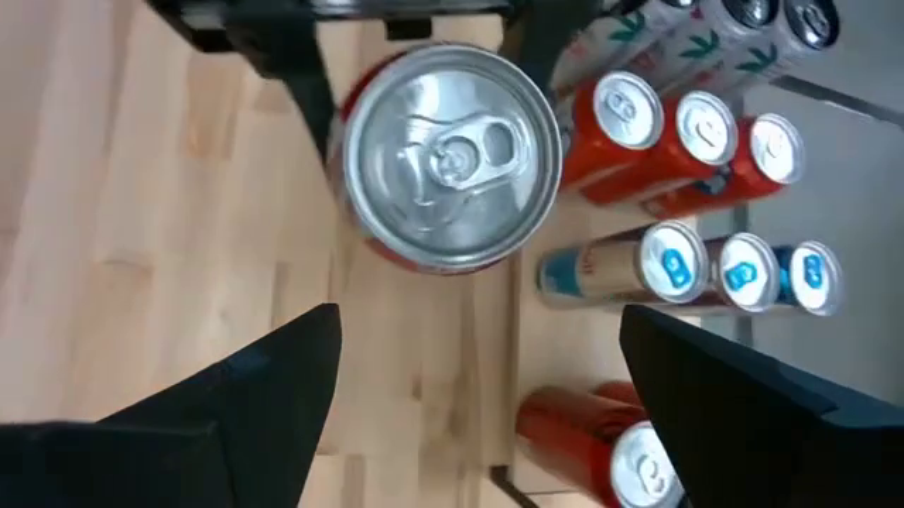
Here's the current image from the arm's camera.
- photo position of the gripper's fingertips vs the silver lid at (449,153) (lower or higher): lower
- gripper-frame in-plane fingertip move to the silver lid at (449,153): 0.011 metres left / 0.037 metres up
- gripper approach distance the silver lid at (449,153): 0.026 metres
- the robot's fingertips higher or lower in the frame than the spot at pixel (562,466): higher
